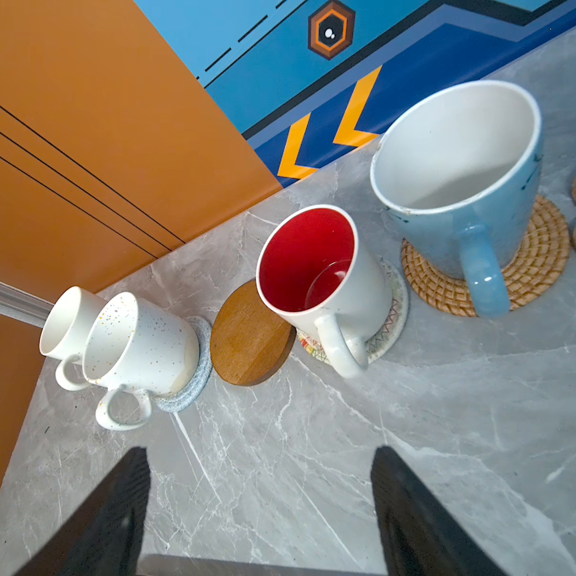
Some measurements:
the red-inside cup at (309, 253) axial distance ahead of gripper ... 19.9 centimetres
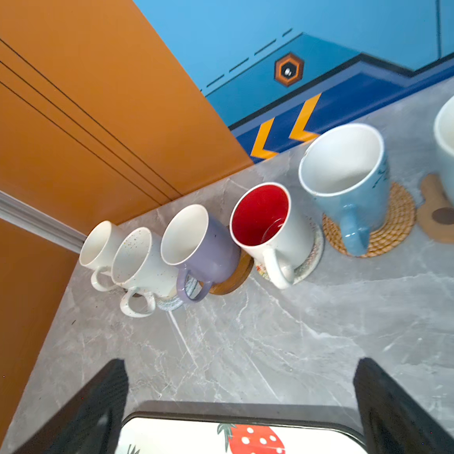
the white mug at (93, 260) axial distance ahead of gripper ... 30.4 centimetres
